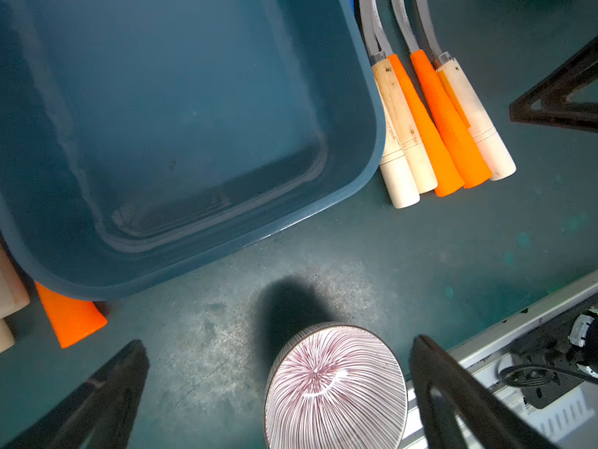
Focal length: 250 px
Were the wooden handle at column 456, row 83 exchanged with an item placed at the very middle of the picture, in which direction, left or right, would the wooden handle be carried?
left

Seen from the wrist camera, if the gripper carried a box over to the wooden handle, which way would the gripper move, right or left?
right

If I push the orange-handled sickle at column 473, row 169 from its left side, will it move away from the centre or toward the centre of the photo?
away from the centre

